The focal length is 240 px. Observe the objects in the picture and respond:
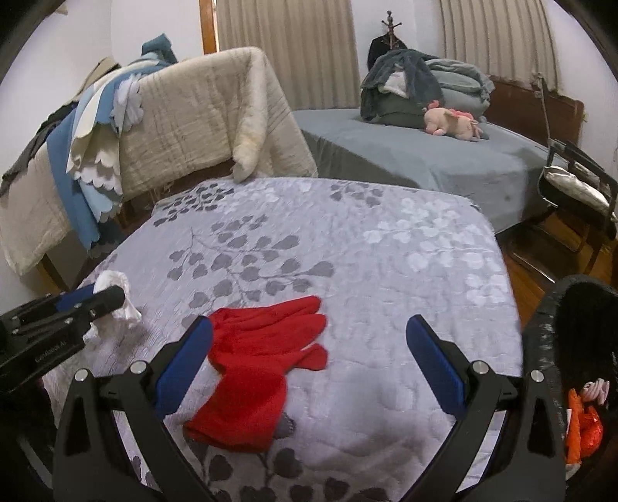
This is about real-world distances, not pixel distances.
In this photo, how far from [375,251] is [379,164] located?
20.28 inches

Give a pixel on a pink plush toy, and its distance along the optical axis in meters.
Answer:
(452, 123), 0.872 meters

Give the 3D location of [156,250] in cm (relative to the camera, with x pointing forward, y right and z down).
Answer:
(29.4, -22.5, -0.5)

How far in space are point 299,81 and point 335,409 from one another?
2.639 meters

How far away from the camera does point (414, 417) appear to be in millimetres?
115

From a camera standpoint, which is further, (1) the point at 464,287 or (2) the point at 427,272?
(2) the point at 427,272

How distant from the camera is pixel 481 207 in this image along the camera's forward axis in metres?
0.671

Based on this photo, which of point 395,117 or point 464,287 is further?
point 395,117

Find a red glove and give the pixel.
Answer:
(262,355)

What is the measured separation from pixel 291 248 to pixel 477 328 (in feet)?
0.685

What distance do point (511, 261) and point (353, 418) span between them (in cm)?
120.5

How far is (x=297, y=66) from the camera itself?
1.860 metres

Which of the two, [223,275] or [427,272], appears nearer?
[427,272]

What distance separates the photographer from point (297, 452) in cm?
10.8

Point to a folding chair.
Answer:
(559,194)

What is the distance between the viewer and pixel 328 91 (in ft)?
6.995

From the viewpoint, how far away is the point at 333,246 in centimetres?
26.4

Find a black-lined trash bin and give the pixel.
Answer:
[571, 347]

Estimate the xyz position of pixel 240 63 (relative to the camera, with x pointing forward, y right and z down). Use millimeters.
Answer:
(363, -147, -399)

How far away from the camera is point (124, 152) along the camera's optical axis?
375mm

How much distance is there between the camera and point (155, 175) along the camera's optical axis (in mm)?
441
